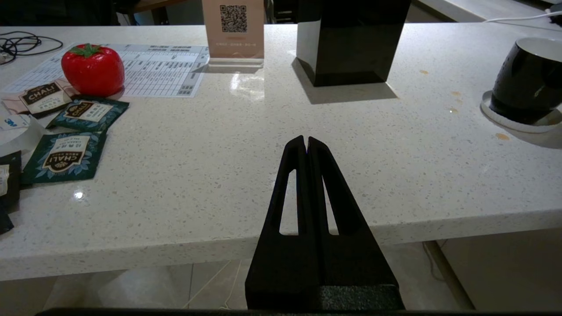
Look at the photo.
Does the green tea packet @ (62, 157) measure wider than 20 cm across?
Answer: No
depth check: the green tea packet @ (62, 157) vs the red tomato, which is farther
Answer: The red tomato
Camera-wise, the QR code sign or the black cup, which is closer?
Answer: The black cup
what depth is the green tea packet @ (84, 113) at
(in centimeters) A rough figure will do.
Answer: Around 39 cm
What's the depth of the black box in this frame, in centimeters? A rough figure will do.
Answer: Around 44 cm
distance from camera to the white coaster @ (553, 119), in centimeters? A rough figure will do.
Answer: Around 41 cm
